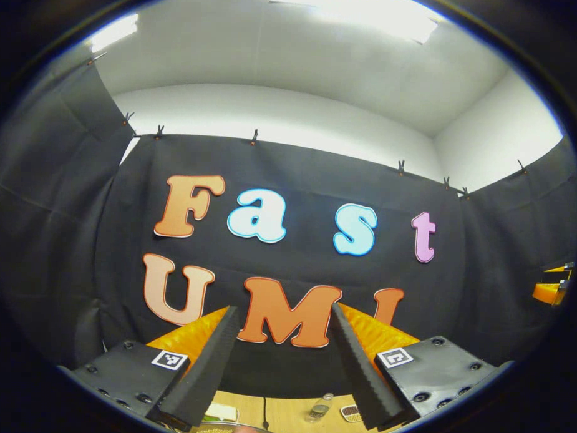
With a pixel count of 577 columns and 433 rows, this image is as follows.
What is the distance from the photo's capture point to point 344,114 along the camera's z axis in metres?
1.218

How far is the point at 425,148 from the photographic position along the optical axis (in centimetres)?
134.5

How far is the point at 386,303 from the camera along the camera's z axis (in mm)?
587

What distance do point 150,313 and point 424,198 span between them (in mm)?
1242

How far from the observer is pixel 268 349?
516mm

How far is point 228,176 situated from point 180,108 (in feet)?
2.946

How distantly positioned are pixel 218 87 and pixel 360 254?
1477 millimetres

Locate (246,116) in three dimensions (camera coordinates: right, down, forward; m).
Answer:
(-0.250, -0.704, 1.071)

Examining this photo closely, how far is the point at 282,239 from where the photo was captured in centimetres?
62.5

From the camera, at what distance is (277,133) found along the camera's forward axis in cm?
107.5

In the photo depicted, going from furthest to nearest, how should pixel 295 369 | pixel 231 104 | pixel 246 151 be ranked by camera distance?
pixel 231 104
pixel 246 151
pixel 295 369

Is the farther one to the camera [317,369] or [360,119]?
[360,119]

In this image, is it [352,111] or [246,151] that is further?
[352,111]

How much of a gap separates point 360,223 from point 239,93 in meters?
1.233

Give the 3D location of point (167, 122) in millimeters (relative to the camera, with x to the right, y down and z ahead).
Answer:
(-767, -696, 977)

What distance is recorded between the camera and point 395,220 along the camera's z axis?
692 millimetres

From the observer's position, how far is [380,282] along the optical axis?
61.0 cm
